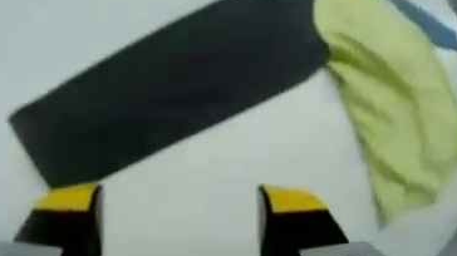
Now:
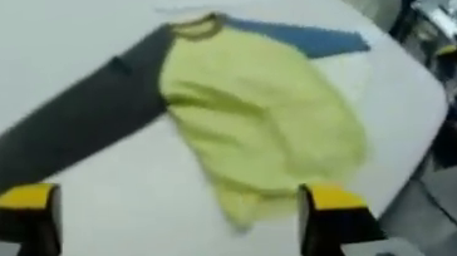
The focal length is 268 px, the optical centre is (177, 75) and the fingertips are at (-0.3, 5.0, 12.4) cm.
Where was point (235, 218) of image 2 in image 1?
[382, 206]
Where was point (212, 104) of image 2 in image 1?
[370, 70]
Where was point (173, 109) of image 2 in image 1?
[334, 66]
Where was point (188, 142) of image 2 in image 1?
[348, 109]
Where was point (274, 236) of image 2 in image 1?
[411, 235]
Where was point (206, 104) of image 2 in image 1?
[365, 68]
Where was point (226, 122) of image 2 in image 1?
[382, 94]
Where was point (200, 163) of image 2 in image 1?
[356, 137]
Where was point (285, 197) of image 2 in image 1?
[419, 192]
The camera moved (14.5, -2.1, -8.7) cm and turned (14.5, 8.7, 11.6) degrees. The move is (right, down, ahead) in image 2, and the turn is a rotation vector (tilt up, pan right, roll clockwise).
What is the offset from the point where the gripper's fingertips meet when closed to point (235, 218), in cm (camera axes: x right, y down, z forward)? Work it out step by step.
Same point in image 1: (382, 206)
Lens distortion: too large to triangulate
Depth by eye: about 26.6 cm
Right of the camera: about 6.5 cm
Down from the camera: about 16.1 cm
Offset = (right, down, depth) - fingertips = (6.5, 16.1, 26.6) - (-0.3, 5.0, 12.4) = (6.8, 11.1, 14.2) cm
Between the fingers? no
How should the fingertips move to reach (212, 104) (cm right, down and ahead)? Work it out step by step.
Same point in image 1: (370, 70)
Lens distortion: too large to triangulate
Depth by eye: about 38.2 cm
Right of the camera = (x - centre x) * depth / focal length = (212 - 177) * 38.2 / 268 = 5.0 cm
Down from the camera = (y - centre y) * depth / focal length = (104 - 75) * 38.2 / 268 = 4.1 cm
Offset = (right, down, depth) - fingertips = (5.0, 4.1, 38.2) - (-0.3, 5.0, 12.4) = (5.3, -0.9, 25.8) cm
Between the fingers? no
